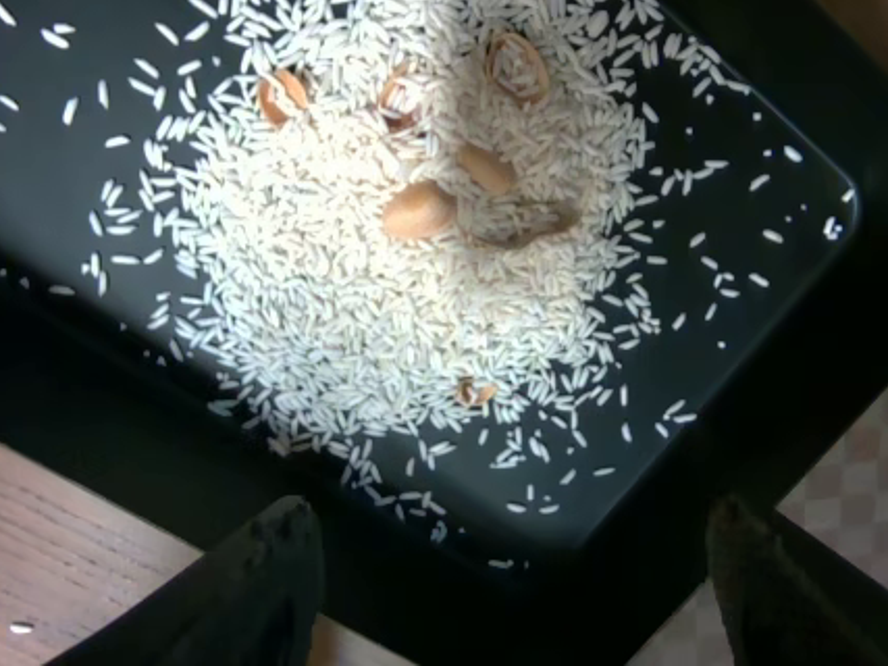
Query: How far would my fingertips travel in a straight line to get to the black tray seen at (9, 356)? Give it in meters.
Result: Approx. 0.145 m.
